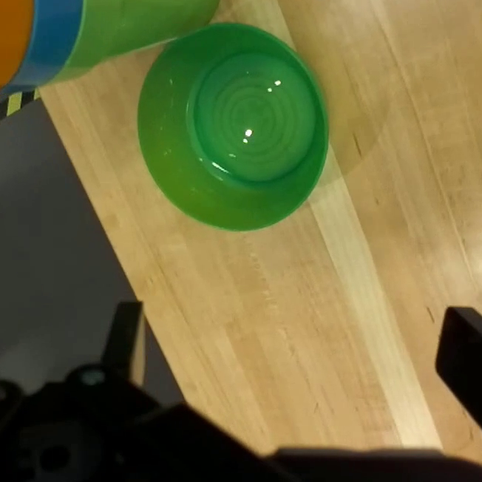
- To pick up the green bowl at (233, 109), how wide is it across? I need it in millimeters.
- I'd estimate 116 millimeters.
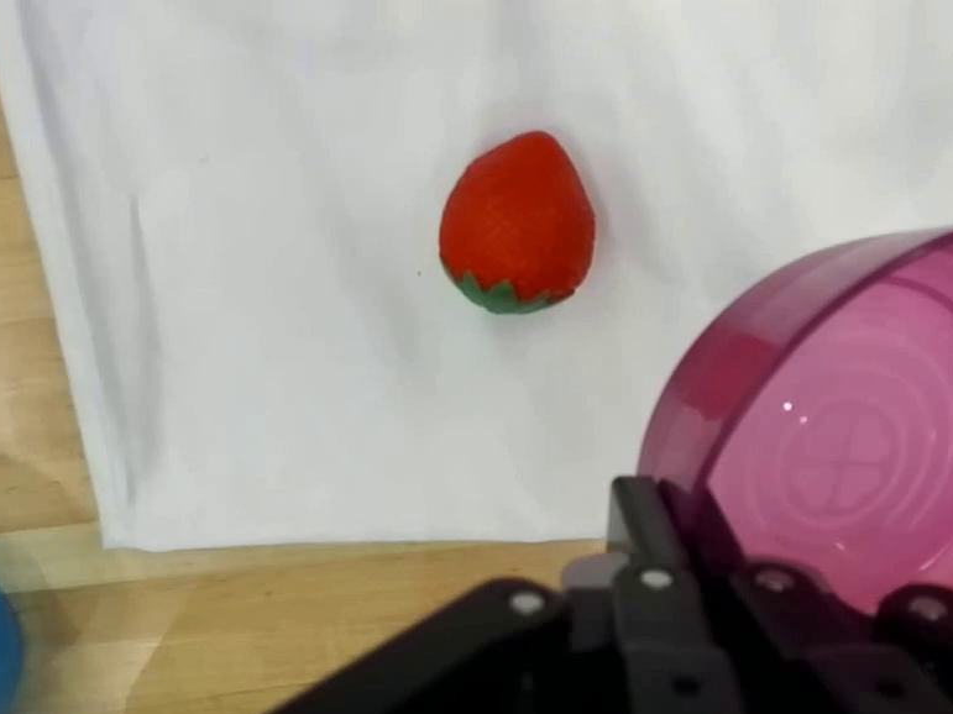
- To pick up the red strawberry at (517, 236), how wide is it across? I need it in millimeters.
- I'd estimate 46 millimeters.
